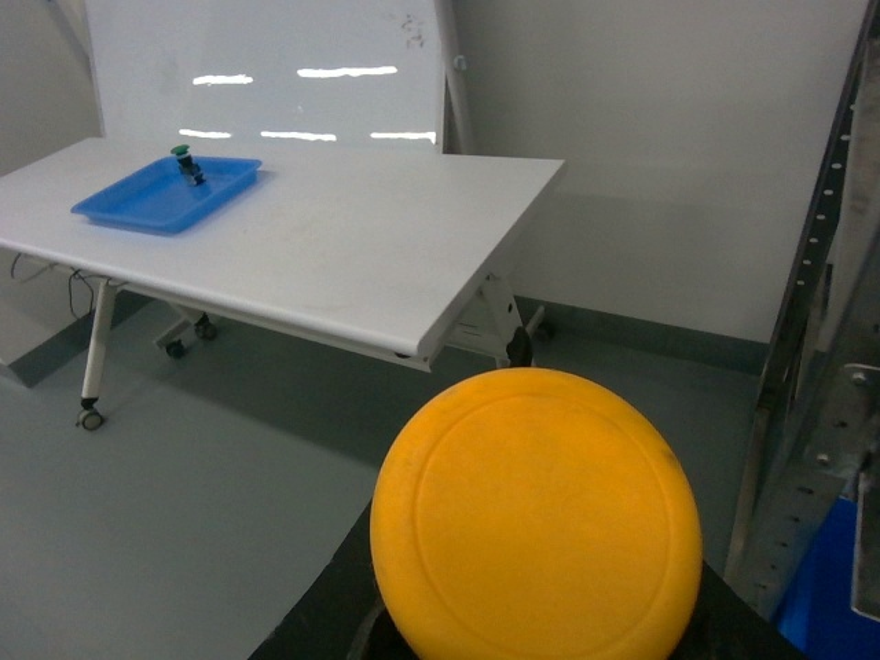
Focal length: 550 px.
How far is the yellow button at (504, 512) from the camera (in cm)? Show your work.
Real size ≈ 4.1 cm
Endpoints: (370, 512), (697, 512)
Size in pixels = 697 - 370 = 327 px
Depth = focal length · real size / size in pixels = 550 · 4.1 / 327 = 6.9 cm
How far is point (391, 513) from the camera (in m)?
0.066
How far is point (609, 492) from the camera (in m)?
0.066
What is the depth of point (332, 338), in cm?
71.2
